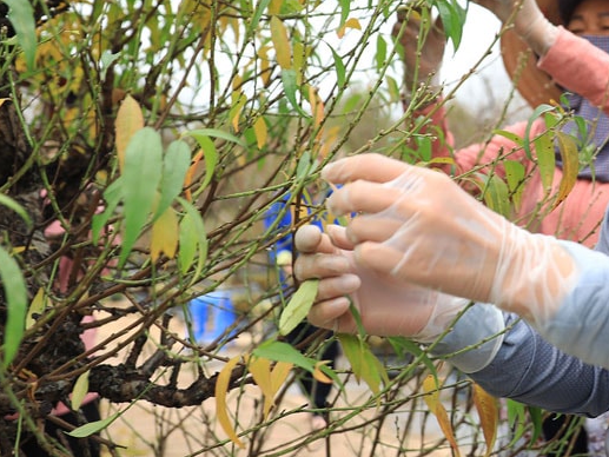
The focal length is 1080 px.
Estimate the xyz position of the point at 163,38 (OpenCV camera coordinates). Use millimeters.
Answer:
(-223, -302, 1723)

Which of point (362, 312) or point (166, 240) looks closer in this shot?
point (166, 240)

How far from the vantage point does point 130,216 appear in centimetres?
68

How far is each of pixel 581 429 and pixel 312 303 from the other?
1.23m

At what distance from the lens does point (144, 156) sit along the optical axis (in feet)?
2.28

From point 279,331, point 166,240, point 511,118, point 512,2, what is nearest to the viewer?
point 166,240

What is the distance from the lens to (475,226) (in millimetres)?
951

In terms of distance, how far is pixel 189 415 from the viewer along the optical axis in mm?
1885

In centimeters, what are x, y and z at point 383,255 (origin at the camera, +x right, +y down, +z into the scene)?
(7, 2, 94)

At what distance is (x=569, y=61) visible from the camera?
2037mm

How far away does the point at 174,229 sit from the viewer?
82 centimetres

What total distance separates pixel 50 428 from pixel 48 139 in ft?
1.61

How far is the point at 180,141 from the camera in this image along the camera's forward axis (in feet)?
2.56

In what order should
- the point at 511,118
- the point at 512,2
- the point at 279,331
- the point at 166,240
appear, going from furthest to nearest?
the point at 511,118
the point at 512,2
the point at 279,331
the point at 166,240

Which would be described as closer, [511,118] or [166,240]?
[166,240]

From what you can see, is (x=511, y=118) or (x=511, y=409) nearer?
(x=511, y=409)

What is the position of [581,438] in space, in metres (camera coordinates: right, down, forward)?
(0.58, 0.44, 2.27)

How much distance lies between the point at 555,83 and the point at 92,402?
114 centimetres

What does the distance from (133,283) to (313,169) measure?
0.71 ft

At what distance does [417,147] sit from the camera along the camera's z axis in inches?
57.0

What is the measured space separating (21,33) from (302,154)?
0.41 m

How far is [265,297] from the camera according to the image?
1.27 meters

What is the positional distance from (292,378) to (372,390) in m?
0.38
